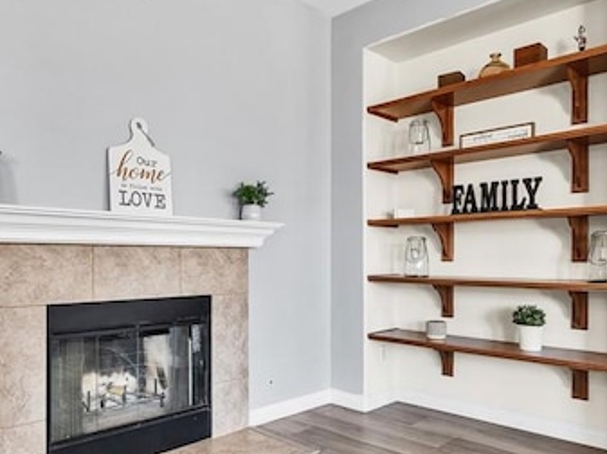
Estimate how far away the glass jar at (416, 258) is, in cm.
340.6
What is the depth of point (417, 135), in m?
3.37
